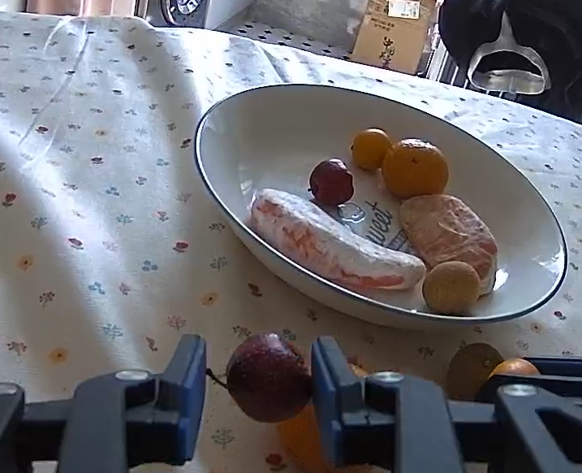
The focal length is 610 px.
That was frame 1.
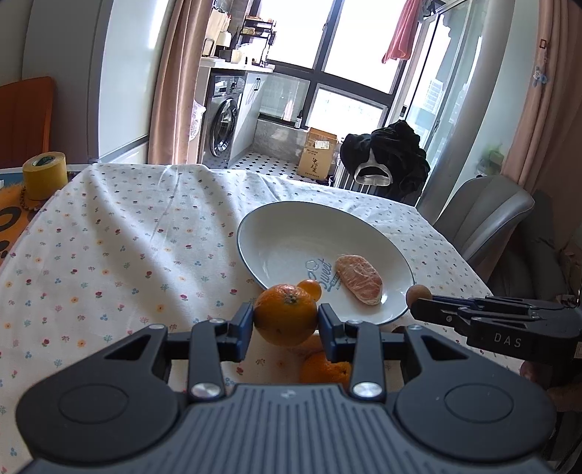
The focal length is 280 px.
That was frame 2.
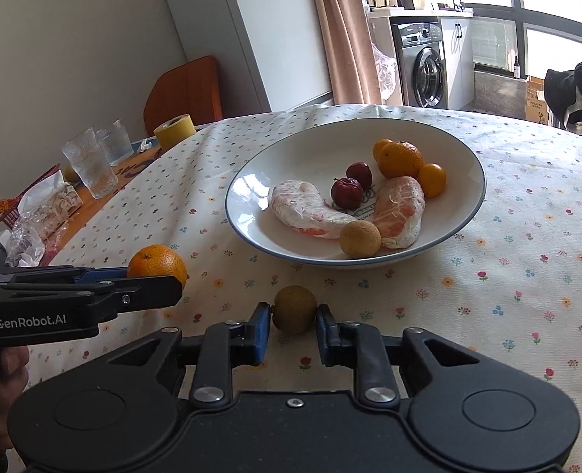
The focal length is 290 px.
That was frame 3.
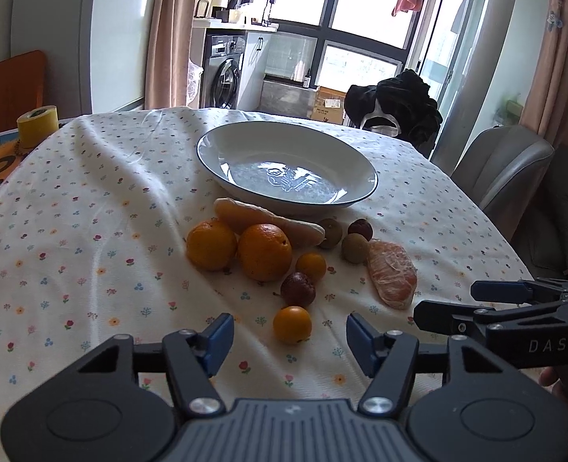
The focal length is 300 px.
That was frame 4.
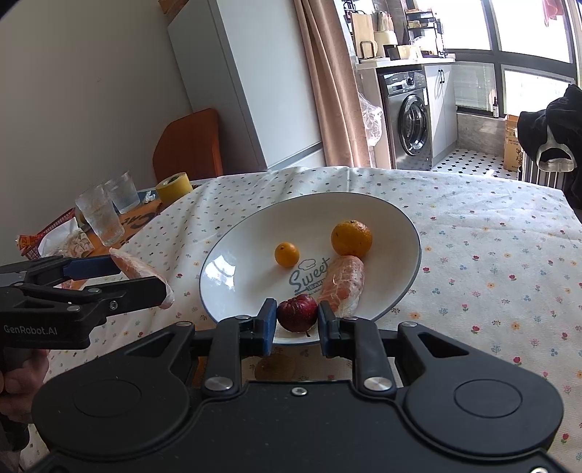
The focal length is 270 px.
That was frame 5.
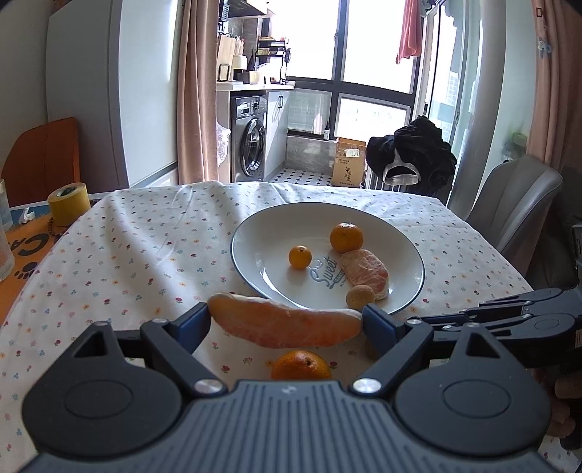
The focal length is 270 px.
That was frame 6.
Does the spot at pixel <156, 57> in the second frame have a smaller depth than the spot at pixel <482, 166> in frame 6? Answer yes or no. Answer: Yes.
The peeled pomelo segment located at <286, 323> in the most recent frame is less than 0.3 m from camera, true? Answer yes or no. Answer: Yes.
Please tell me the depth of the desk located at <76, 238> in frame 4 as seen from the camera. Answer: About 0.218 m.
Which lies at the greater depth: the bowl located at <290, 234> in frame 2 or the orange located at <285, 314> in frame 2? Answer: The bowl.
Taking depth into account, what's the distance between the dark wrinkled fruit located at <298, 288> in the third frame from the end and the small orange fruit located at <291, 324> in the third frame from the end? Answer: About 0.029 m.
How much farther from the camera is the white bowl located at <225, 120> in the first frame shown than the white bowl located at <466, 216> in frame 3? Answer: 0.178 m.
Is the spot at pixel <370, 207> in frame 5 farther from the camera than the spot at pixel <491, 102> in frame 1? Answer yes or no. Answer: No.
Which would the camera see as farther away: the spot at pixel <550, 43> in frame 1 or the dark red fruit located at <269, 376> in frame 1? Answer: The spot at pixel <550, 43> in frame 1.
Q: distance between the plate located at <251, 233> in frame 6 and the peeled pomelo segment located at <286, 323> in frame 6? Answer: About 0.193 m.
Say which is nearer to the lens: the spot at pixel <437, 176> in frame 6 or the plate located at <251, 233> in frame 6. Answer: The plate located at <251, 233> in frame 6.
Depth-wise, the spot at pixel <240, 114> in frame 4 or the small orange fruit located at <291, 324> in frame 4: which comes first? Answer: The small orange fruit located at <291, 324> in frame 4.
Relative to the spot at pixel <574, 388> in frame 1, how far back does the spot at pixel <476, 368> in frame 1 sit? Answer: About 0.063 m.
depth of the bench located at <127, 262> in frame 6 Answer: About 0.281 m.
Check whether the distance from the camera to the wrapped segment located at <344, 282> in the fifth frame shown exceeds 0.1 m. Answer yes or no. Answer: Yes.
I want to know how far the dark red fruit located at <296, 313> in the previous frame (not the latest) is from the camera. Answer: About 0.132 m.
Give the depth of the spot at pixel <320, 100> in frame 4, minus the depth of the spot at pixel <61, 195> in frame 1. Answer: 2.088 m.
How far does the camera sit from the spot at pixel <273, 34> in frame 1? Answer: About 2.730 m.
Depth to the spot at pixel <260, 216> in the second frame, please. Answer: About 0.327 m.
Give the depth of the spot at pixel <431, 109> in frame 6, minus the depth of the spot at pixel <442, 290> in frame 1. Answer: 1.466 m.
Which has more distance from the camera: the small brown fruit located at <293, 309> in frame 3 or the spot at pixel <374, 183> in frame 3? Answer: The spot at pixel <374, 183> in frame 3.
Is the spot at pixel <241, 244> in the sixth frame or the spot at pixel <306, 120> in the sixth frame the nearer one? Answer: The spot at pixel <241, 244> in the sixth frame.
